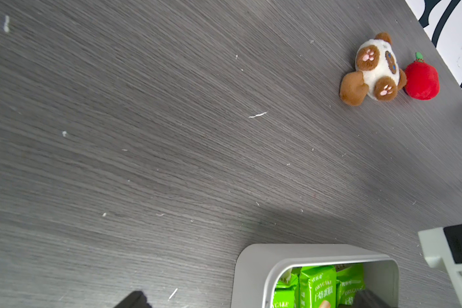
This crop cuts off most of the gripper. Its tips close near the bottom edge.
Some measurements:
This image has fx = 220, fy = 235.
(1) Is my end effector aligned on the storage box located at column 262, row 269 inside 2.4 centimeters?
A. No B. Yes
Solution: A
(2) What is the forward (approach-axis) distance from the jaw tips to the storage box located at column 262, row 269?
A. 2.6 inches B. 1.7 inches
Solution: A
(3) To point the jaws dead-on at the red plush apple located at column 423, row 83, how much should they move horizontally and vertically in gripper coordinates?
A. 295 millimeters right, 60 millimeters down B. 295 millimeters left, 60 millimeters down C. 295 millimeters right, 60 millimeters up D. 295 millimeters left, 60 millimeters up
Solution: C
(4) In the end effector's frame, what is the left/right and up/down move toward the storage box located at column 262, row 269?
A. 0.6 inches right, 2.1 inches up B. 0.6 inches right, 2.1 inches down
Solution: B
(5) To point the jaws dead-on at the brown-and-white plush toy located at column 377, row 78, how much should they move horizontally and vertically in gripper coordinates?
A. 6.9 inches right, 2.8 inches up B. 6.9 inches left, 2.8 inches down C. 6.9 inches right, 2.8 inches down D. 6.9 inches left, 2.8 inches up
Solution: A
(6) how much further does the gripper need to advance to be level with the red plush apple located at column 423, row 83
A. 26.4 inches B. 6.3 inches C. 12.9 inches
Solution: C
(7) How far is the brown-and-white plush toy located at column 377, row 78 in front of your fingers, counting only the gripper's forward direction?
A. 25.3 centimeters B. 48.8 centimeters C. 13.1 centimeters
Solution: A
